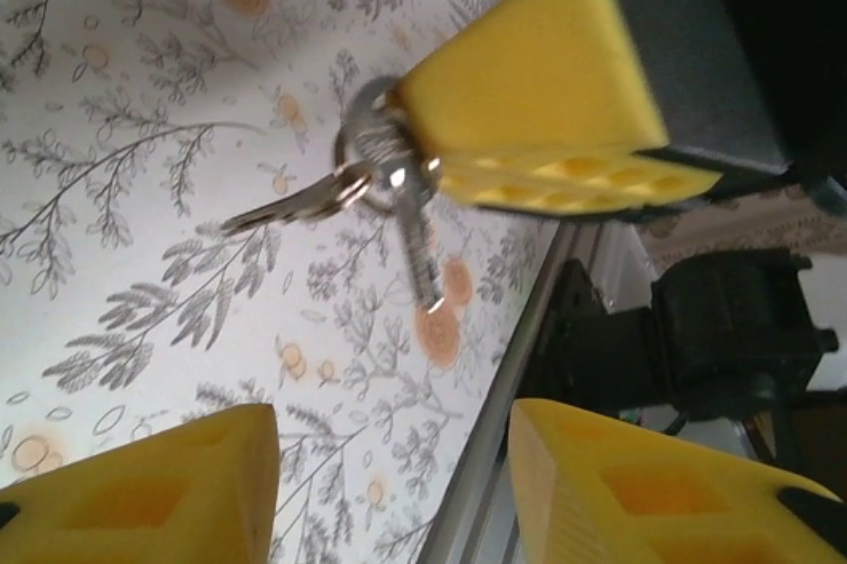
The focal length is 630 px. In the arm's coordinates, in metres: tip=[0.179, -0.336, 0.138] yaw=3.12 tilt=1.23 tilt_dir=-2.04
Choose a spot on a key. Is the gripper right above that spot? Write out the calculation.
Key: at (380, 138)
Where the gripper would land: (30, 496)
Gap right in the picture ≈ -0.013 m, ignoring height (the point only appears right of the landing spot because of the viewpoint)
Gap up in the picture ≈ 0.044 m
Picture right, in the arm's axes = (cos(yaw), sin(yaw)) = (cos(3.12), sin(3.12)) = (-1.000, 0.022)
Picture up, in the arm's axes = (-sin(yaw), cos(yaw)) = (-0.022, -1.000)
Move = gap right · picture right + gap up · picture up = -0.013 · (-1.000, 0.022) + 0.044 · (-0.022, -1.000) = (0.012, -0.044) m
Goal = tip + move = (0.179, -0.336) + (0.012, -0.044) = (0.191, -0.380) m
Distance to move = √(0.012² + (-0.044)²) = 0.046 m
Lined up (within 0.02 m)? 0.046 ≥ 0.02, so no
